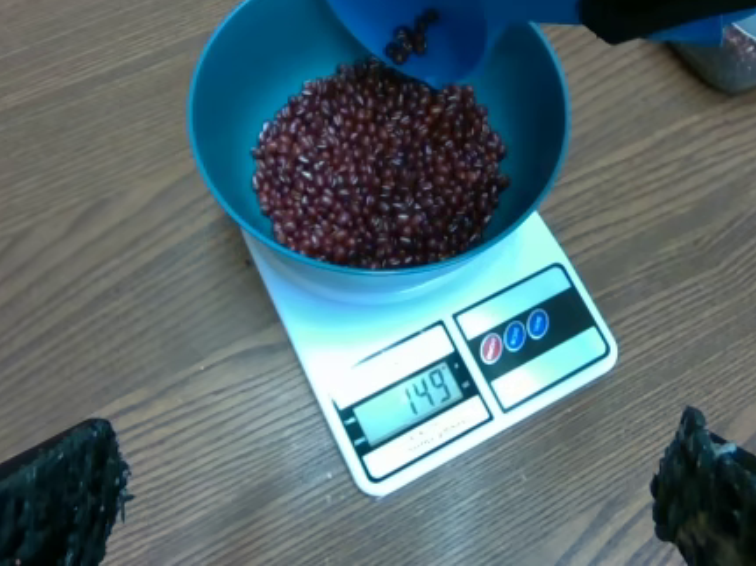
[request] How do I reposition the tool tip sideways and up or down so it's aimed at the blue bowl at pixel x=281, y=42, in centimetres? Leave out the unit. Positive means left and up.
[reply] (6.2, 4.0)
[request] remaining fingertip advance to the blue bowl at pixel x=281, y=42, in centimetres? Leave out the unit.
[reply] 23.9
[request] Give the horizontal offset in the image from the fingertips to the white scale at pixel x=432, y=367. Use centimetres. Leave out the unit. Count left as positive.
[reply] -1.5
